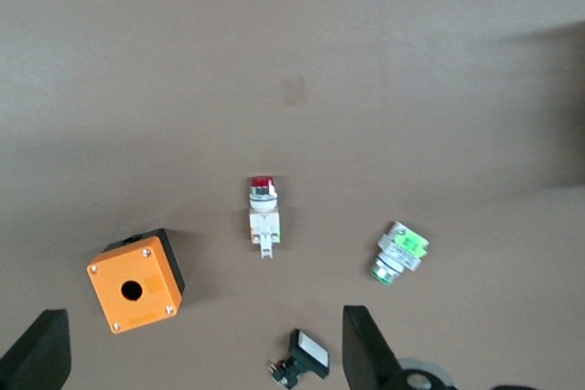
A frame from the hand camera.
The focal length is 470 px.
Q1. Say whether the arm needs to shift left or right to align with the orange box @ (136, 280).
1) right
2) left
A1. 2

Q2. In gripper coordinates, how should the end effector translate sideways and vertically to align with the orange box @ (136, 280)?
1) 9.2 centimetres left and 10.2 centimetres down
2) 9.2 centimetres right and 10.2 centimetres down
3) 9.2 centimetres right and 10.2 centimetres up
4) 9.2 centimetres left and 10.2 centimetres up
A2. 1

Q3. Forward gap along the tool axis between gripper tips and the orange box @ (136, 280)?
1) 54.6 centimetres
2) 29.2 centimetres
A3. 2

